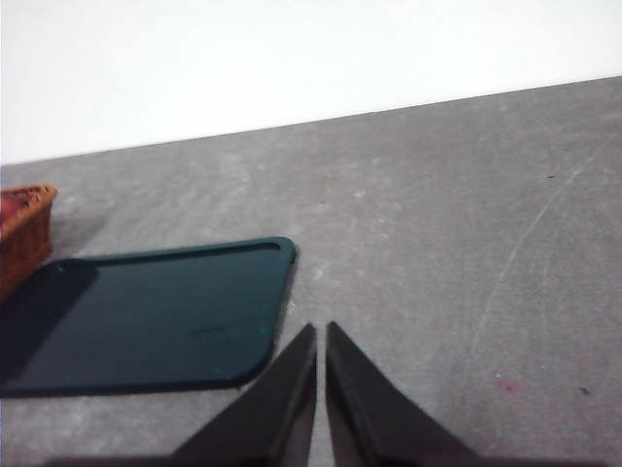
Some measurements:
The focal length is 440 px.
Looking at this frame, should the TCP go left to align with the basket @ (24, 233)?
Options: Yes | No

Yes

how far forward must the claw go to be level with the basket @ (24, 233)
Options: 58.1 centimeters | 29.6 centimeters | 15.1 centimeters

29.6 centimeters

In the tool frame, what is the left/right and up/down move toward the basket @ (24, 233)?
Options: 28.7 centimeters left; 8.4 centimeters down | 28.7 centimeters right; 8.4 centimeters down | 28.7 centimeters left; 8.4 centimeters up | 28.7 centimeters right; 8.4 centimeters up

28.7 centimeters left; 8.4 centimeters down

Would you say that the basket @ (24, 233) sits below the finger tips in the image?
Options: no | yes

no

